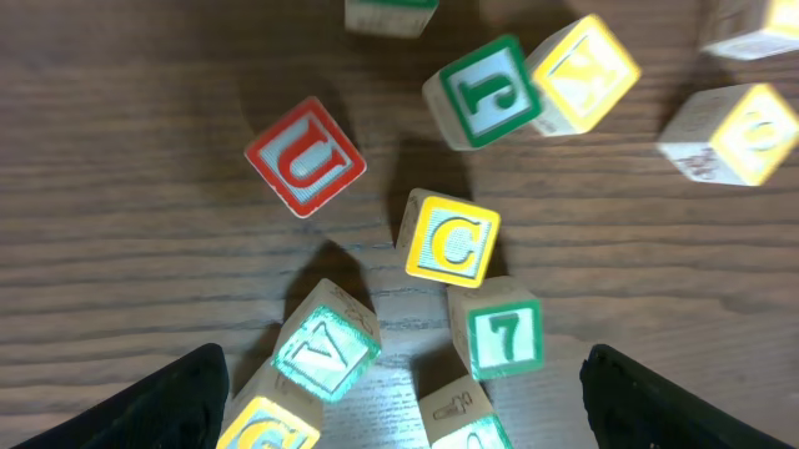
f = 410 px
Operator: my fingertips and the yellow cube at 583,69, less than 20 centimetres apart? True or false?
Robot: true
